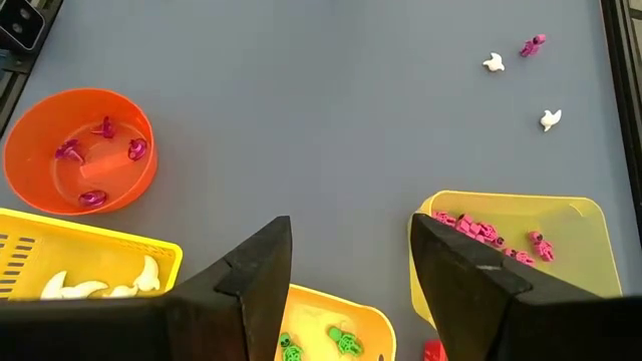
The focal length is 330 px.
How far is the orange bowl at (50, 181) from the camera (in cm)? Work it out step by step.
Real size ~ 11.5 cm
Edge pixels: (73, 89), (85, 214)
Apparent size = sqrt((85 - 73)**2 + (214 - 89)**2) = 126 px
Distance = focal length * real size / apparent size = 330 * 11.5 / 126 = 30.1 cm
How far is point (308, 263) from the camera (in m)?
0.33
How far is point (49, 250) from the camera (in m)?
0.29
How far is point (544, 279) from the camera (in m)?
0.07
